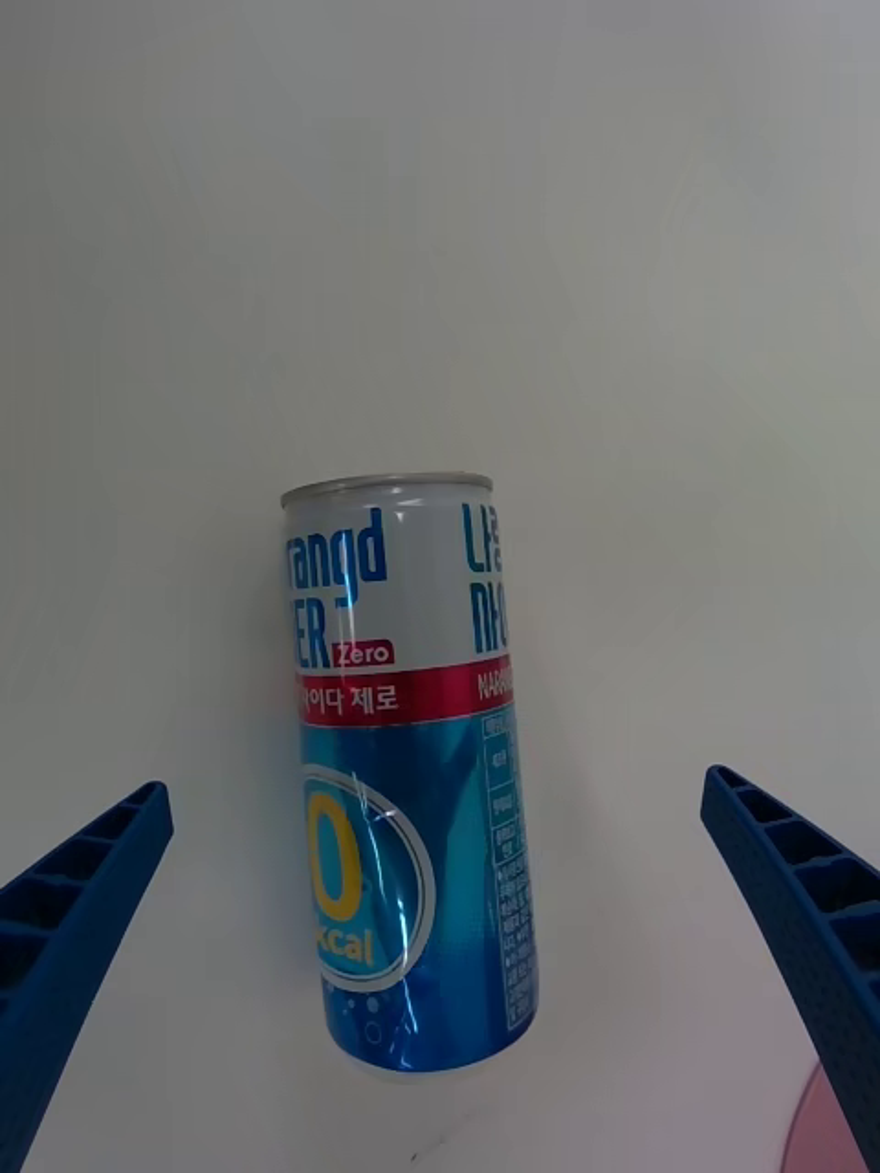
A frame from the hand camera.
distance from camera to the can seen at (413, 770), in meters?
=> 0.154 meters.
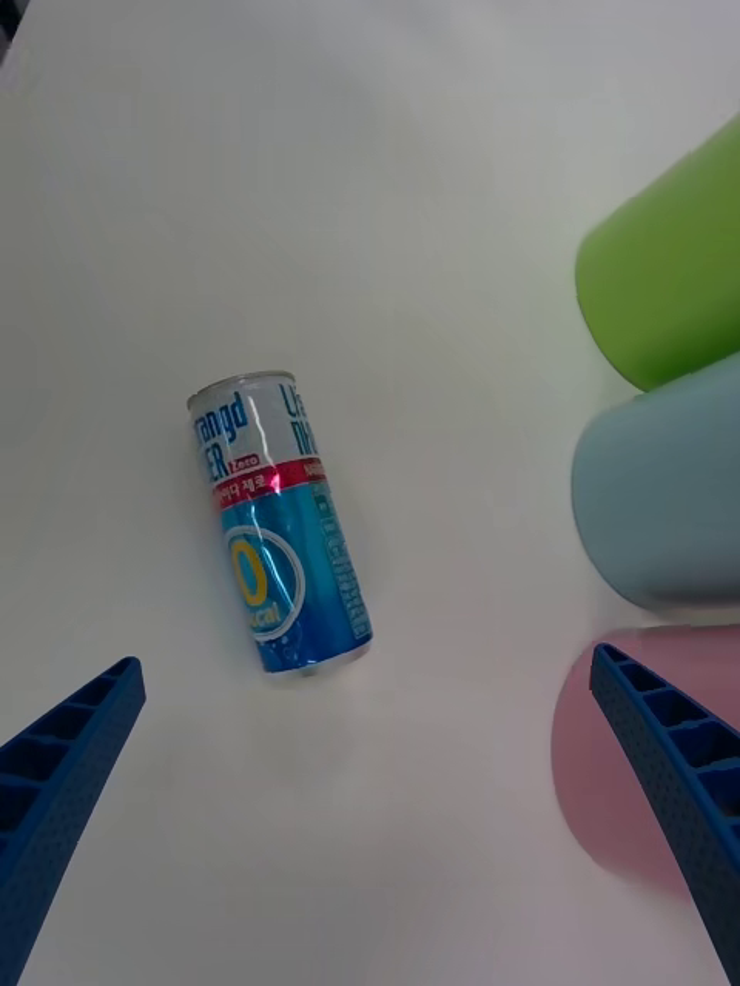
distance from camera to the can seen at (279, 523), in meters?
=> 0.259 meters.
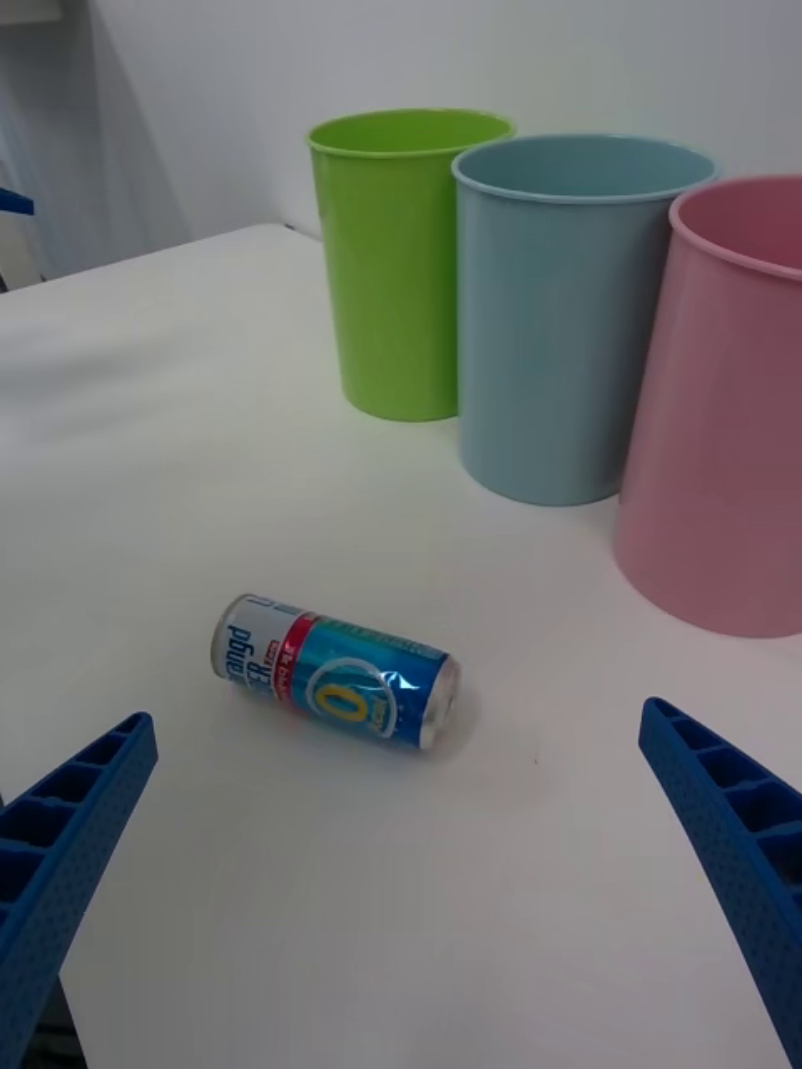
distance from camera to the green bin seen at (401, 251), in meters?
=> 0.494 meters.
